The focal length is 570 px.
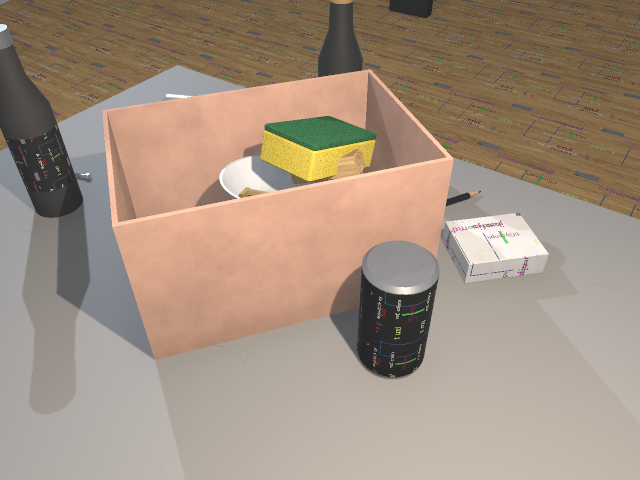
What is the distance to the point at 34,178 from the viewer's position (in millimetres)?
687

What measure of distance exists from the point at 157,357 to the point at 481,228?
38.4cm

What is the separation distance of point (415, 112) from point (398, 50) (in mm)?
655

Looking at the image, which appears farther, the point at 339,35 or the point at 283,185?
the point at 339,35

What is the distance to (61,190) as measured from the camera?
710mm

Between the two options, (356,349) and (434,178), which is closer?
(434,178)

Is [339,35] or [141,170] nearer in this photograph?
[141,170]

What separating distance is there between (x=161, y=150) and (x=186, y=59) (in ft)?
7.94

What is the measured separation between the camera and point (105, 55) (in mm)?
2904

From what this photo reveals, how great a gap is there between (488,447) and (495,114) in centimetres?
214.5

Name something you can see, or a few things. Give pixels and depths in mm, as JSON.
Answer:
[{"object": "box", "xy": [494, 247], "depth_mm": 634}]

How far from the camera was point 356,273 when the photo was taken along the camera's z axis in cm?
57.2

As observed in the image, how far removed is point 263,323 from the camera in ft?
1.89

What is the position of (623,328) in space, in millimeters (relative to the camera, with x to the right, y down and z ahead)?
(312, 91, 584)

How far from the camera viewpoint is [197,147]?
25.45 inches

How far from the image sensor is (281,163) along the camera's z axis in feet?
1.87

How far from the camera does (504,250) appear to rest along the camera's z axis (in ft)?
2.07

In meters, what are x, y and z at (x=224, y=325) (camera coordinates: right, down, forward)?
(-0.094, 0.084, 0.558)
